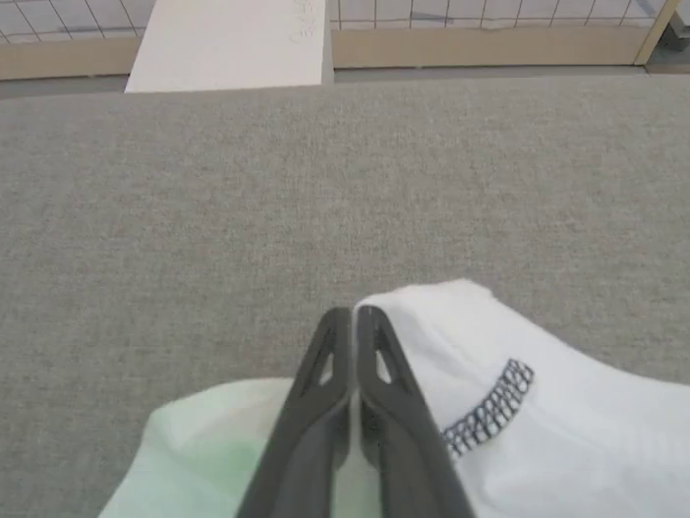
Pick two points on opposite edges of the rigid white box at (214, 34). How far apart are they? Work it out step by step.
Physical span ≈ 23.5 cm
Edge pixels: (142, 38), (330, 30)
Apparent span = √((330 − 142)² + (38 − 30)²) = 188 px
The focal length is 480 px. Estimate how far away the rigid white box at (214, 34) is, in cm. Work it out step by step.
Distance = focal length × physical span / apparent span = 480 × 23.5 / 188 = 60.0 cm
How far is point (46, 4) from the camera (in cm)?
69.0
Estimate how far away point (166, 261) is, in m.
0.161
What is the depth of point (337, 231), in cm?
16.3
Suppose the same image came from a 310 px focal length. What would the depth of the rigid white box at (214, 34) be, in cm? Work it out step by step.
Distance = focal length × physical span / apparent span = 310 × 23.5 / 188 = 38.8 cm
